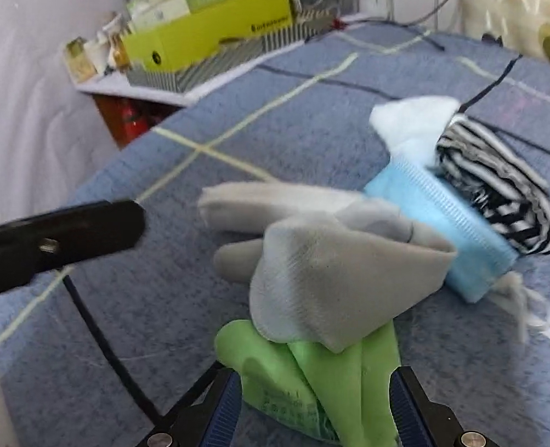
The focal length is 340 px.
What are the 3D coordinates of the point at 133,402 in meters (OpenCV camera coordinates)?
(-0.077, 0.089, 0.148)

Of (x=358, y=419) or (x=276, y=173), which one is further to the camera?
(x=276, y=173)

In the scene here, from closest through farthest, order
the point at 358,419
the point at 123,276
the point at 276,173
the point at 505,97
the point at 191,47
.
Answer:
the point at 358,419 → the point at 123,276 → the point at 276,173 → the point at 505,97 → the point at 191,47

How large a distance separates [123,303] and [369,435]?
16.4cm

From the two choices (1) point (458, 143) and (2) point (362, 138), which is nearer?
(1) point (458, 143)

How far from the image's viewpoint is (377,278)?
0.397 feet

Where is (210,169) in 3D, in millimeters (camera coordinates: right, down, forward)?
(-52, -45, 270)

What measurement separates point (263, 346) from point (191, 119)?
0.284m

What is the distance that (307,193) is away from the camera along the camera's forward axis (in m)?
0.183

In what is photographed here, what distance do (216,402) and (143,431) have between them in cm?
8.3

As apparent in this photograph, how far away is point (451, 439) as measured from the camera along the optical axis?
0.205 feet

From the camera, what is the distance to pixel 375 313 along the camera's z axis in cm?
12.4

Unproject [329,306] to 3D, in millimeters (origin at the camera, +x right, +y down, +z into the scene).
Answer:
(20, 31, 121)

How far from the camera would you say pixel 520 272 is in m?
0.149

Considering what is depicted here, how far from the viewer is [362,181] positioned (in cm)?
22.1

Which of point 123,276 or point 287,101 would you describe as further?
point 287,101

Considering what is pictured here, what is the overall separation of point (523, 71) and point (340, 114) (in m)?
0.296

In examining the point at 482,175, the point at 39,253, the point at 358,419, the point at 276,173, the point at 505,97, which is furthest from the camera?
the point at 505,97

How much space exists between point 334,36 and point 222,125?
0.947ft

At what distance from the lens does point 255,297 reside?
0.138 metres

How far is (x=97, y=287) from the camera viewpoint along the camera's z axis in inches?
8.33

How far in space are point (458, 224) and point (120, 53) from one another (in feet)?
2.579

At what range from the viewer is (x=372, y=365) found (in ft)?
0.415
